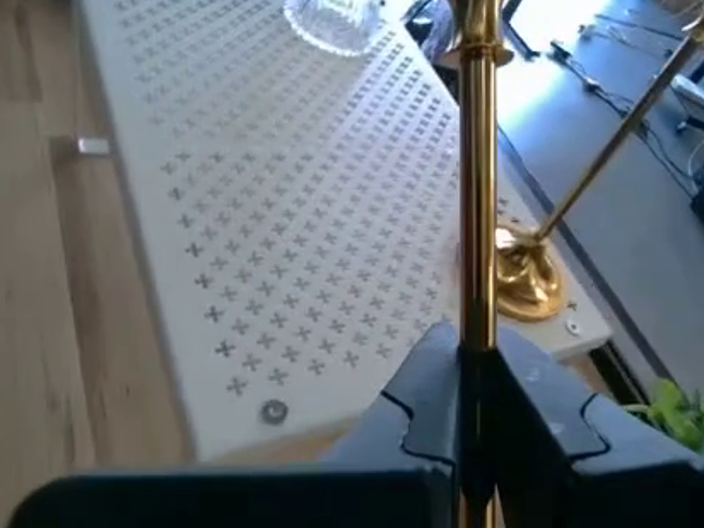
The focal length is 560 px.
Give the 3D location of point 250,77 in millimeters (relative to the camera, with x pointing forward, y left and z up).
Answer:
(331, 59, 109)

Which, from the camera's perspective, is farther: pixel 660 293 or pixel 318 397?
pixel 660 293

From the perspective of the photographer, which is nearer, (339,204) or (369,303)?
(369,303)

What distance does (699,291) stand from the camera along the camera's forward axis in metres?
2.172

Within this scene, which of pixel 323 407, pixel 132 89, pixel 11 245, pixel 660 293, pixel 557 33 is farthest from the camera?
pixel 557 33

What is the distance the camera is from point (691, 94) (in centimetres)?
306.8

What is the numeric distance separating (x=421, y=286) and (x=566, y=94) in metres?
3.055

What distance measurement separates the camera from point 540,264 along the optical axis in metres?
0.295

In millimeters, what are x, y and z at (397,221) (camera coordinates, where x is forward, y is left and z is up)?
(299, -25, 23)

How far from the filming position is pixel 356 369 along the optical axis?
0.761 ft

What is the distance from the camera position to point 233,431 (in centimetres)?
20.1

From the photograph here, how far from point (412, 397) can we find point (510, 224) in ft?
0.895

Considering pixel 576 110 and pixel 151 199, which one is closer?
pixel 151 199

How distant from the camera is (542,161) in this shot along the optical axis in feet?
7.781

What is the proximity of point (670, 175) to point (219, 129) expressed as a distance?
305.6cm

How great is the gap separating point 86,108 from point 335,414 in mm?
392

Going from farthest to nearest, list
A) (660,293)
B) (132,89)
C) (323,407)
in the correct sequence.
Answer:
1. (660,293)
2. (132,89)
3. (323,407)

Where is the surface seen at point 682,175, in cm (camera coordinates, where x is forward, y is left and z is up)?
(276.6, -178.4, 48.0)

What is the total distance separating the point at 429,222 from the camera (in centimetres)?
30.7

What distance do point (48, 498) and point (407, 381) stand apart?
49mm

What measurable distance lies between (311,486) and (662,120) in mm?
3653

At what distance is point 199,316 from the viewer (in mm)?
224

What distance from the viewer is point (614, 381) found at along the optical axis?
487 mm
